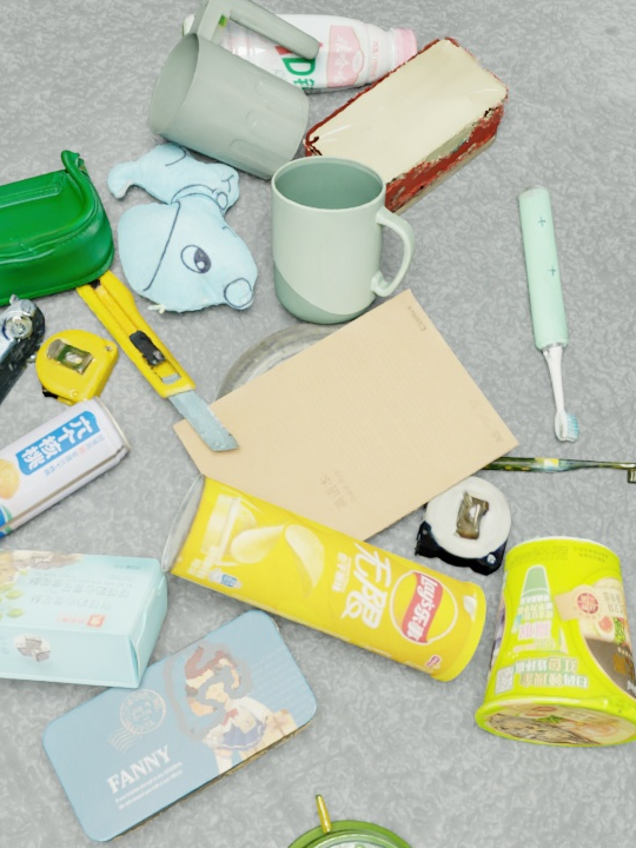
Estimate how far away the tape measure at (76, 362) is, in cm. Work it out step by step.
Endpoints: (34, 361), (117, 361)
Real size ≈ 6.3 cm
Size in the image = 117 - 34 = 83 px
Focal length ≈ 1080 px
Depth = focal length · real size / size in the image = 1080 · 6.3 / 83 = 82.0 cm
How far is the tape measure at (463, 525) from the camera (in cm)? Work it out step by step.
Endpoints: (479, 477), (453, 565)
Real size ≈ 6.8 cm
Size in the image = √((479 - 453)² + (565 - 477)²) = 92 px
Depth = focal length · real size / size in the image = 1080 · 6.8 / 92 = 79.8 cm
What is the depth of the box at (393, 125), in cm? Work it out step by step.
Endpoints: (306, 156), (457, 41)
Real size ≈ 15.6 cm
Size in the image = √((457 - 306)² + (156 - 41)²) = 190 px
Depth = focal length · real size / size in the image = 1080 · 15.6 / 190 = 88.7 cm
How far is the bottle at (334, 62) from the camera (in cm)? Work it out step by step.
Endpoints: (219, 43), (418, 44)
Real size ≈ 16.9 cm
Size in the image = √((418 - 219)² + (44 - 43)²) = 199 px
Depth = focal length · real size / size in the image = 1080 · 16.9 / 199 = 91.7 cm
